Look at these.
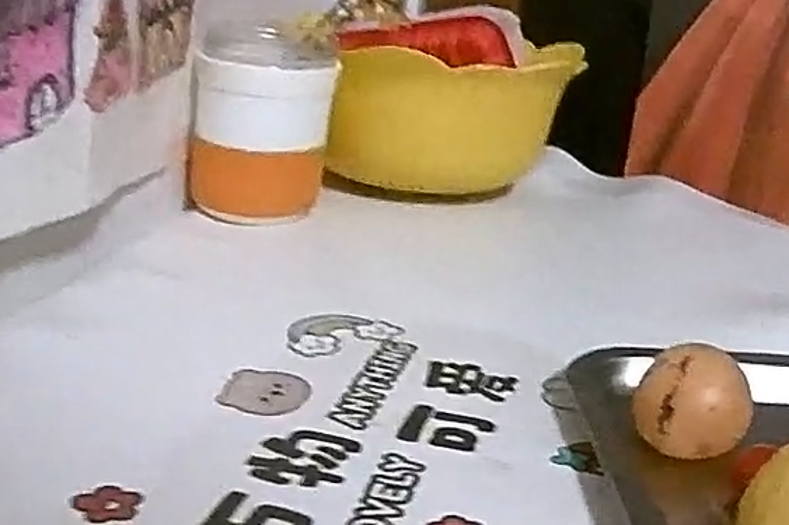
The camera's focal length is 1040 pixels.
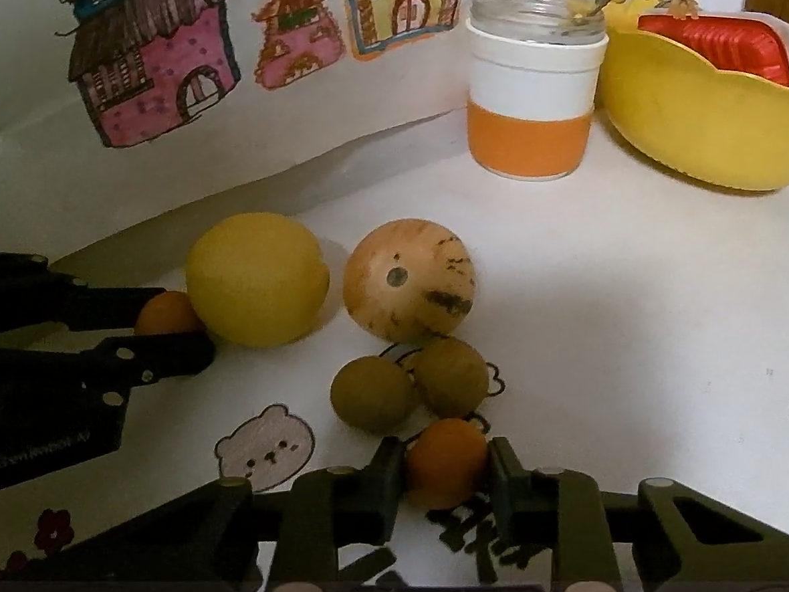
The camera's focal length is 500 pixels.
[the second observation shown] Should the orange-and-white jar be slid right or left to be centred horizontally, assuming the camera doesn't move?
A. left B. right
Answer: A
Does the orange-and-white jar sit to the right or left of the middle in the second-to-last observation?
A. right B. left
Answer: B
